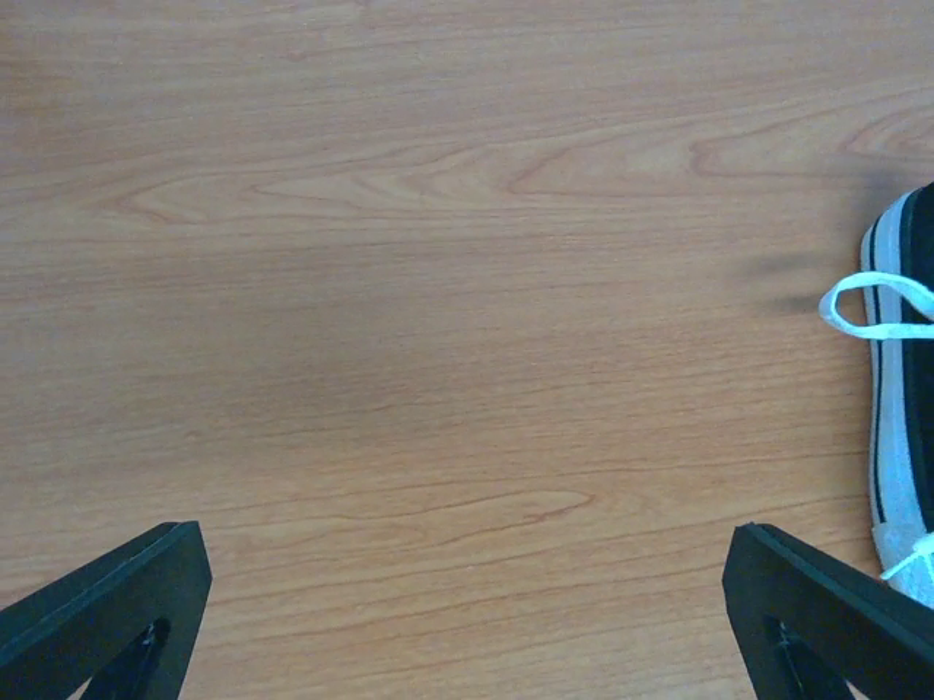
[request] How far forward along the approach axis does the shoe sit relative to the gripper's fingertips, in m? Leave out the unit.
[reply] 0.161
[request] For the fingers to point straight at the shoe, how much horizontal and vertical travel is needed, in m? Leave out the unit. Positive means right and down.
[reply] 0.184, 0.000
